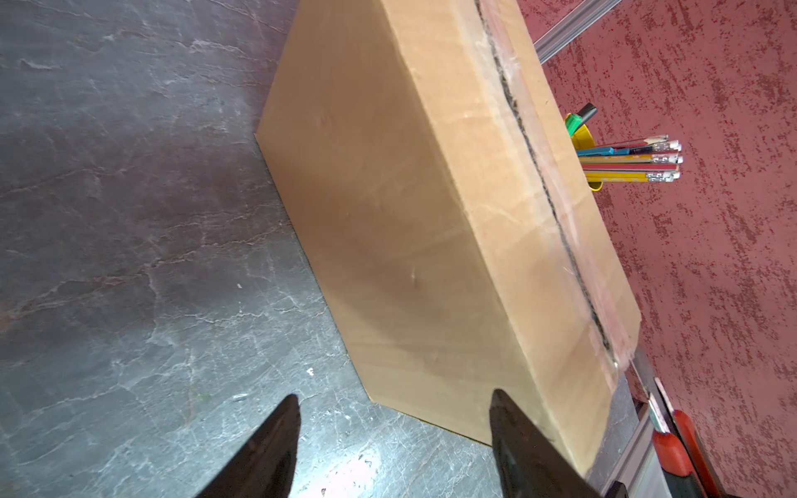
range to the box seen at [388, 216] from gripper tips ... 7.6 cm
